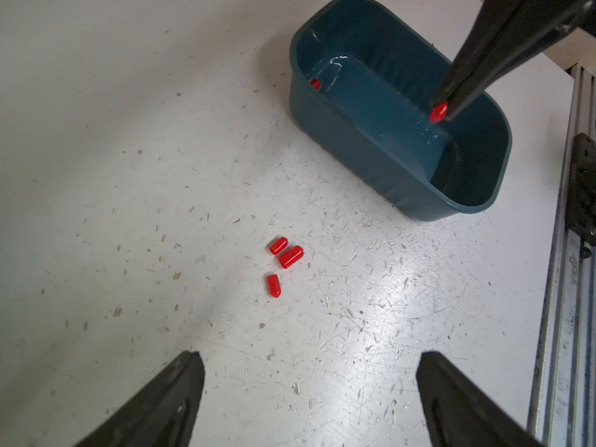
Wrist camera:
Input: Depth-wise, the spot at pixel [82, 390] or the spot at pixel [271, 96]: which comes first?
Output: The spot at pixel [82, 390]
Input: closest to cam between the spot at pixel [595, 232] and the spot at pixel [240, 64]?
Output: The spot at pixel [240, 64]
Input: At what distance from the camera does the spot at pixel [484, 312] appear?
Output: 26.8 centimeters
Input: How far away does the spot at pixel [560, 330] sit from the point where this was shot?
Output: 28.1 centimeters
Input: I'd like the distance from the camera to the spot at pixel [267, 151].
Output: 26.4 centimeters
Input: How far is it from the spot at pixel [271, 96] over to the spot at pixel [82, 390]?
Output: 28.8 centimeters
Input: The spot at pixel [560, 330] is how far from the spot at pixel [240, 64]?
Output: 47.6 centimeters
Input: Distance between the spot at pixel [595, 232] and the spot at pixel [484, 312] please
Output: 23.9 centimeters
